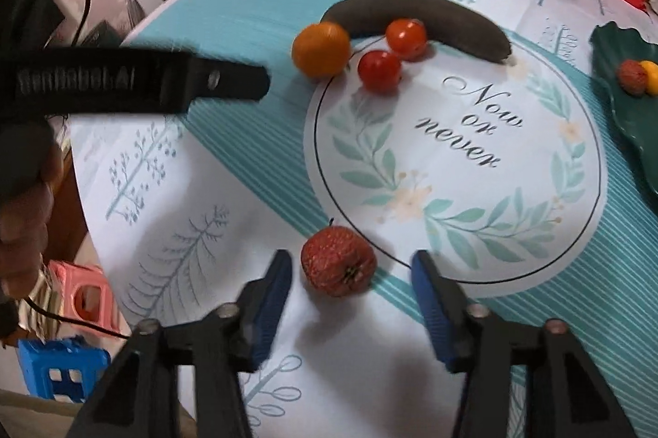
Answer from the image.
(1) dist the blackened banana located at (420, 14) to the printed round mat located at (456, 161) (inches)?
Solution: 4.3 in
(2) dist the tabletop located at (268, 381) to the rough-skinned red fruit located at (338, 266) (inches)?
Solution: 3.0 in
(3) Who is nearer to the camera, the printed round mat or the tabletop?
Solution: the tabletop
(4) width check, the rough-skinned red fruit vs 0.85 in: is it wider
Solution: yes
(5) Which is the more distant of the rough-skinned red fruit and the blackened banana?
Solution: the blackened banana
